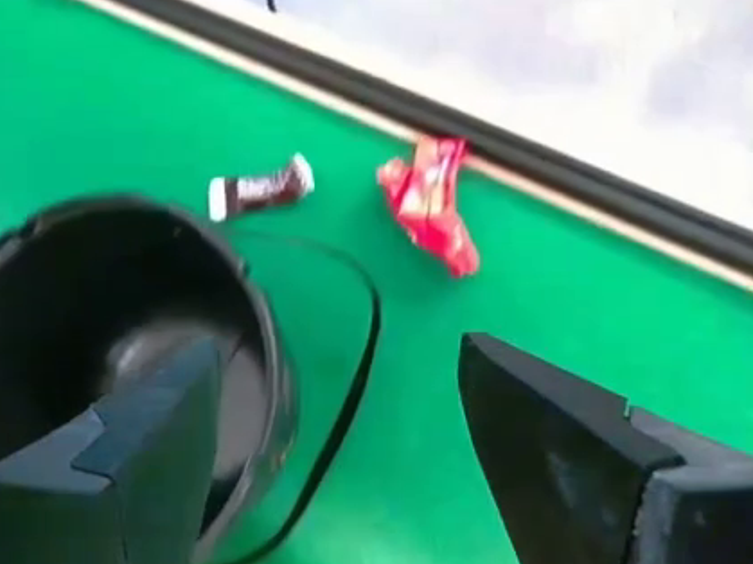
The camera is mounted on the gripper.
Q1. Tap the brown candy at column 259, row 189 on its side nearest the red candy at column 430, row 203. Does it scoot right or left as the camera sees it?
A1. left

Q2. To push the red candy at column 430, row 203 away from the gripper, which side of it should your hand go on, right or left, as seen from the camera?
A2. left

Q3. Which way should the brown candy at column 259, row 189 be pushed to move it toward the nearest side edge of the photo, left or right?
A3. left

